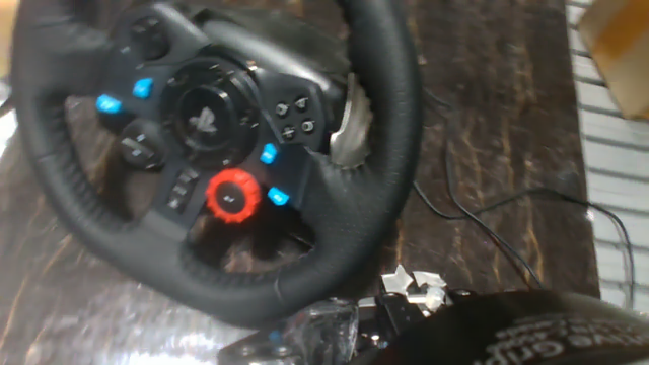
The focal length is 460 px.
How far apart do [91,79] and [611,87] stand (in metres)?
0.60

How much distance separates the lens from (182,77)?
294 mm

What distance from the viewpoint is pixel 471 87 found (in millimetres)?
562

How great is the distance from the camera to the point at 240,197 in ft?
0.98

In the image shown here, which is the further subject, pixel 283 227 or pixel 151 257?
pixel 283 227

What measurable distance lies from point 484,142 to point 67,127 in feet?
1.37

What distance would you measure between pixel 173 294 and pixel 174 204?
2.57 inches

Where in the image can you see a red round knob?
(232, 195)

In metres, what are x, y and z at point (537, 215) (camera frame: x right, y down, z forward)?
(0.225, 0.033, 0.502)

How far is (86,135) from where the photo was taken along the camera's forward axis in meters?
0.46

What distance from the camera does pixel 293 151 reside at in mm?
290

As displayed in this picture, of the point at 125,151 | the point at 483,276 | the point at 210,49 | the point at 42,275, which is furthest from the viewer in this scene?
the point at 483,276

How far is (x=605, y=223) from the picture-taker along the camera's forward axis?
20.25 inches

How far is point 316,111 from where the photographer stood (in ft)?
0.92

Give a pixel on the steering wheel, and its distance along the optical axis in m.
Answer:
(219,142), 0.299 m

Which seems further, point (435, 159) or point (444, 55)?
point (444, 55)

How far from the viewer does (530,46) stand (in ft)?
2.00

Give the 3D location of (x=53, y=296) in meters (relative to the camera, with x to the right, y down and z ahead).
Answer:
(-0.237, 0.095, 0.393)

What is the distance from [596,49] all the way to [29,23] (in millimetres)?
638
